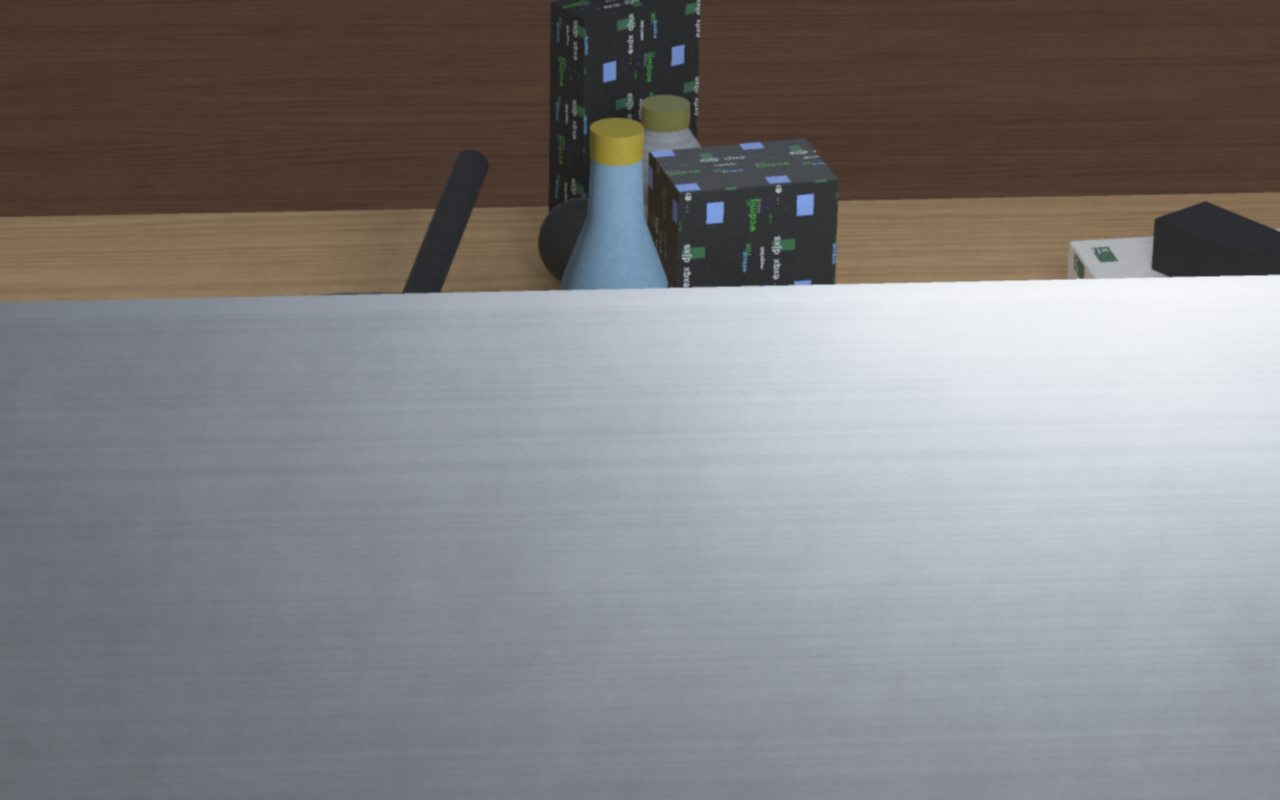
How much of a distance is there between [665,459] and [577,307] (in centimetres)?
9.2

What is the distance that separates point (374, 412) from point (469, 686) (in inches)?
6.16

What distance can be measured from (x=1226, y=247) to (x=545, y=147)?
226.7 cm

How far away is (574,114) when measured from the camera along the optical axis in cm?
324.3

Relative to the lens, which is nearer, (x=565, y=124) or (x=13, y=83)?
(x=565, y=124)

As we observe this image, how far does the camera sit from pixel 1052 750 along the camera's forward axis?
8.455 ft

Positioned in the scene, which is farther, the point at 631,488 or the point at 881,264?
the point at 881,264

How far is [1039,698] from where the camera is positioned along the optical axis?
2.564 metres

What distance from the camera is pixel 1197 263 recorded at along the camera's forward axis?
3.115m

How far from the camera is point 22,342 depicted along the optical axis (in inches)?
95.82

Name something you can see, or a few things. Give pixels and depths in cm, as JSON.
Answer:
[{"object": "box", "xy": [1213, 244], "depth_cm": 310.0}]

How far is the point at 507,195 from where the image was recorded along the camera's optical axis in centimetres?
518.8

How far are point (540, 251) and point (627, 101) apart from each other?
0.112 metres

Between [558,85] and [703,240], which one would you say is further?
[558,85]

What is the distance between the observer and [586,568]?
251.1 centimetres

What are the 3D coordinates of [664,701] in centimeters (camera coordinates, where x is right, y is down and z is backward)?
(1.2, 14.9, -254.5)

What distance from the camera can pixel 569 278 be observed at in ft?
9.476

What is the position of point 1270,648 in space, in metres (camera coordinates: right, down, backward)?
(0.314, 0.124, -2.564)
